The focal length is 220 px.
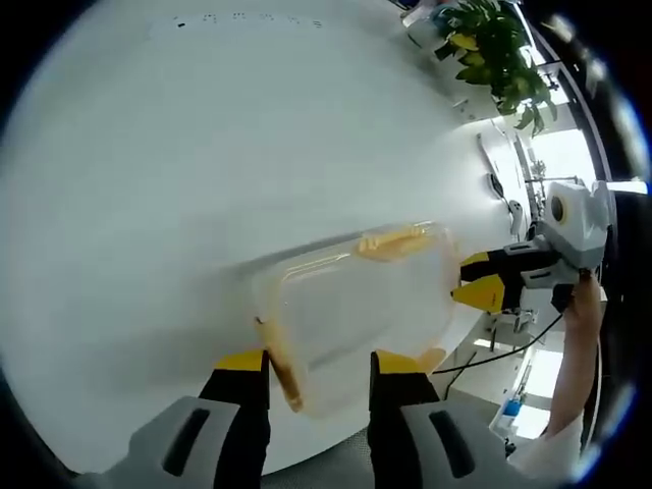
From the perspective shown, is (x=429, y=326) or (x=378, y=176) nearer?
(x=378, y=176)

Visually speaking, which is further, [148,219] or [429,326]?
[429,326]

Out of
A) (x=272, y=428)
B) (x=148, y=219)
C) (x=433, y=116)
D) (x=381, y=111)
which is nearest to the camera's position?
(x=148, y=219)

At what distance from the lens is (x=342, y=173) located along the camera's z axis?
0.203 metres

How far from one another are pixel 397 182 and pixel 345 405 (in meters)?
0.269

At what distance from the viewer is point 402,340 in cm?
23.4

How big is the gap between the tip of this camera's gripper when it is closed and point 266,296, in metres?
0.062

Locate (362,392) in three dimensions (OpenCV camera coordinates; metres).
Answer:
(0.043, 0.165, 0.209)

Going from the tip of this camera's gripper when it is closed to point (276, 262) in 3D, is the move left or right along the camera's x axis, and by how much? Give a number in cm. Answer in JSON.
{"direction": "left", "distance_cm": 3.7}

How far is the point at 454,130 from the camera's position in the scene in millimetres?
335

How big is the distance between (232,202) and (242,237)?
0.030 metres

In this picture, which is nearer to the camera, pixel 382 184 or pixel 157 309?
pixel 157 309

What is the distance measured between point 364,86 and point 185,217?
268 millimetres

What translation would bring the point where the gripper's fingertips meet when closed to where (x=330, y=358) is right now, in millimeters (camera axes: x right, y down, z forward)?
(8, 52, 64)

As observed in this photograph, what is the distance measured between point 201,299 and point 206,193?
8.3cm

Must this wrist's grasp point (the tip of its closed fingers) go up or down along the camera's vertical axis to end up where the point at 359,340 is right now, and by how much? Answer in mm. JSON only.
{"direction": "down", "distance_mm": 40}

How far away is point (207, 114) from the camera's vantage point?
14.3 cm

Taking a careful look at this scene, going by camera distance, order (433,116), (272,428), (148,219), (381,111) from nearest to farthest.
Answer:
(148,219) → (272,428) → (381,111) → (433,116)

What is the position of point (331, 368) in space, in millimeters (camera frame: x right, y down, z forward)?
(7, 115, 190)

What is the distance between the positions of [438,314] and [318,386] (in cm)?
19.5

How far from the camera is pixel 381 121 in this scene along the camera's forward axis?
0.766 ft

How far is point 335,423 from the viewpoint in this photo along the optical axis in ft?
0.635

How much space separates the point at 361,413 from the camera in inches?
8.25

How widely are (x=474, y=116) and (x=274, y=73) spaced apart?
496 millimetres

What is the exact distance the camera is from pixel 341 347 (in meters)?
0.193

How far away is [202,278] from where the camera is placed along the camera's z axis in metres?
0.145

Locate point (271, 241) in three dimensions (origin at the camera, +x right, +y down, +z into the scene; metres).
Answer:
(-0.043, -0.007, 0.171)
